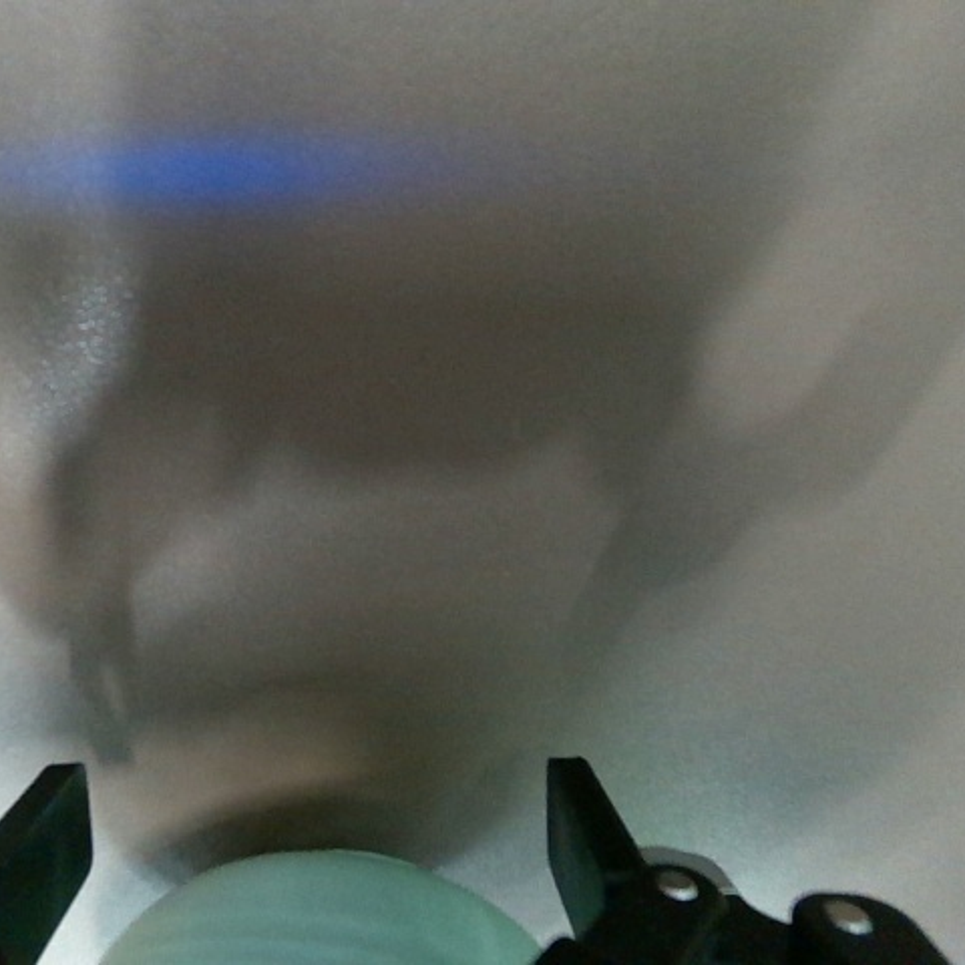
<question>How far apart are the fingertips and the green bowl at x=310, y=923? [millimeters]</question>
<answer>30 mm</answer>
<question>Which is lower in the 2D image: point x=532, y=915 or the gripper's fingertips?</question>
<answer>point x=532, y=915</answer>
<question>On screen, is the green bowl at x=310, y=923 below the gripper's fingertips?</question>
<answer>yes</answer>
